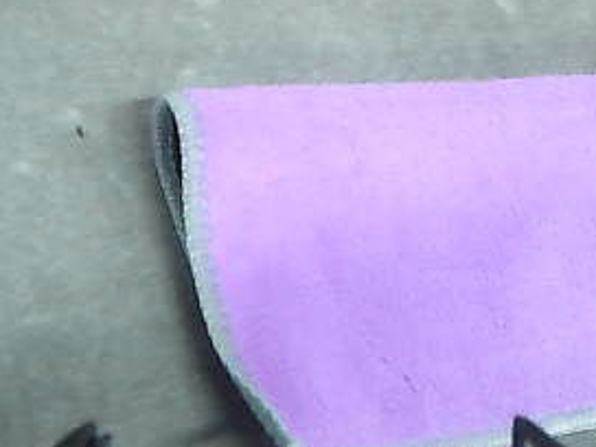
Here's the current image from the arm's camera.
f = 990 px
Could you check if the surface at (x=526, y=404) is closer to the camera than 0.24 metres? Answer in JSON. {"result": false}
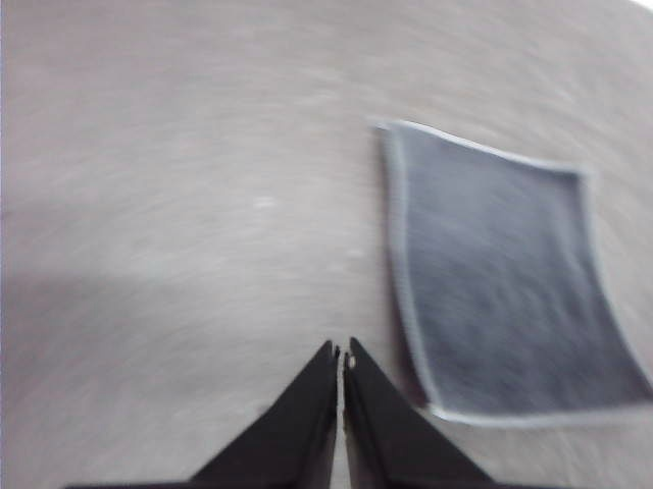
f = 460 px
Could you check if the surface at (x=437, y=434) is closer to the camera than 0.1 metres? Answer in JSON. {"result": true}
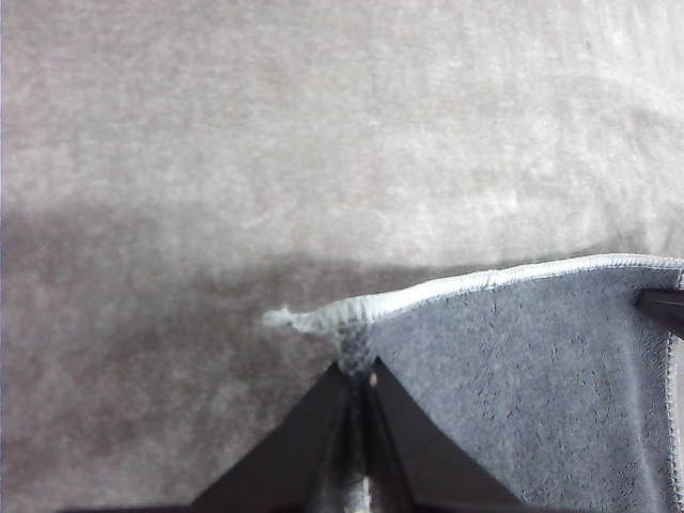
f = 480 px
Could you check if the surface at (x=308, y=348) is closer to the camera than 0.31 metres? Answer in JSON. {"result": true}
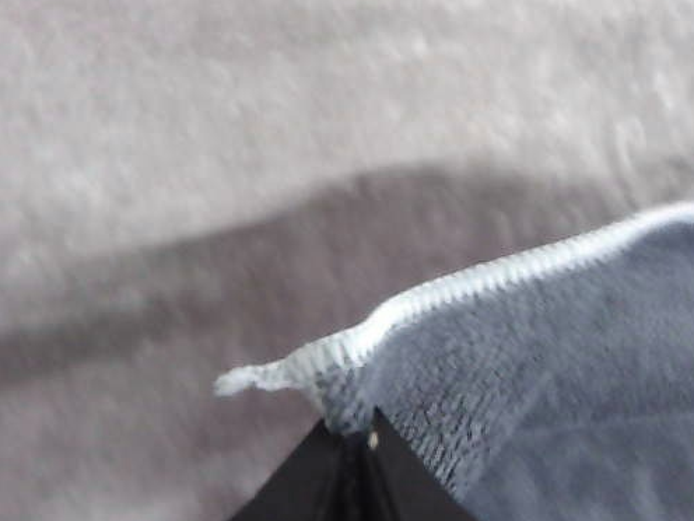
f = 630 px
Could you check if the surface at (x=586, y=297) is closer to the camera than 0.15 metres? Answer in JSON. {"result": false}
